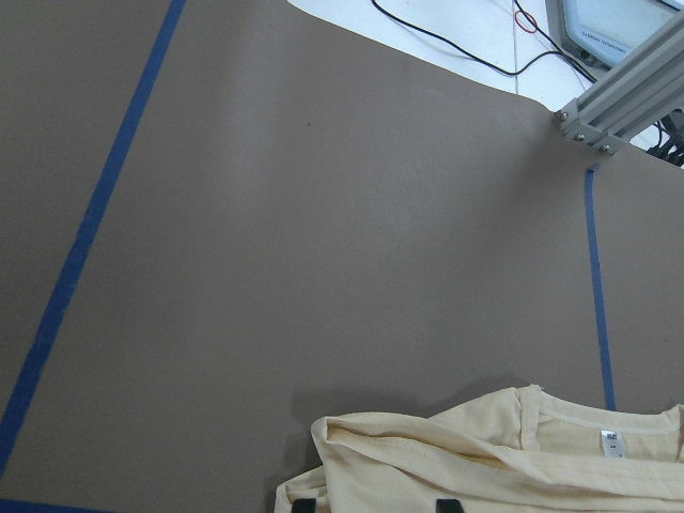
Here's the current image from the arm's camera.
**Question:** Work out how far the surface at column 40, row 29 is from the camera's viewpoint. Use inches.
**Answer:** approx. 13.2 inches

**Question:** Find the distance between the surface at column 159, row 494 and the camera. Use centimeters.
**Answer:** approx. 26.0 centimeters

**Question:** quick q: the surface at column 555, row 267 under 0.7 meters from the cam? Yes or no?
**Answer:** yes

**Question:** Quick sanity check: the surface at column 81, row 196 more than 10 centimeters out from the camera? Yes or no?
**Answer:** yes

